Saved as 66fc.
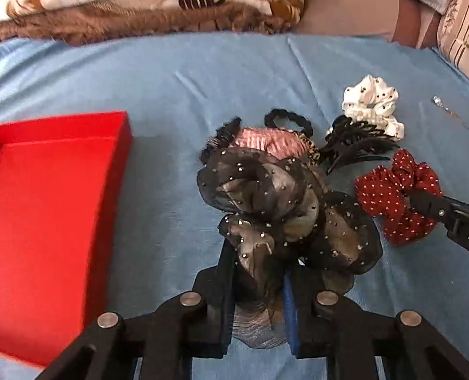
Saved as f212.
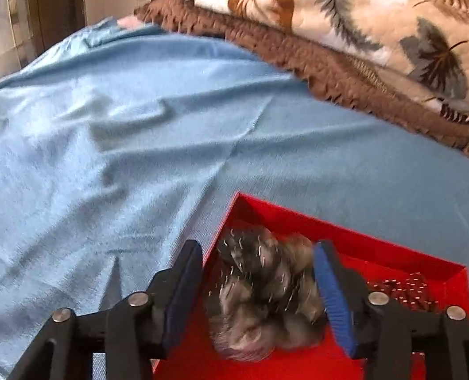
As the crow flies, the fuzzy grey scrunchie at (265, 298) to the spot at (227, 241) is 4.4 cm.
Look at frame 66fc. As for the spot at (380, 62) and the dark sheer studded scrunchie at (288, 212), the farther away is the spot at (380, 62).
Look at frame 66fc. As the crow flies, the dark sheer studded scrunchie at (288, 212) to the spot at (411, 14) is 70.5 cm.
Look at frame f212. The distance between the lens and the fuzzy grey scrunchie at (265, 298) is 15.5 cm.
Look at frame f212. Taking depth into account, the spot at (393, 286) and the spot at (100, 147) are 30.1 cm apart.
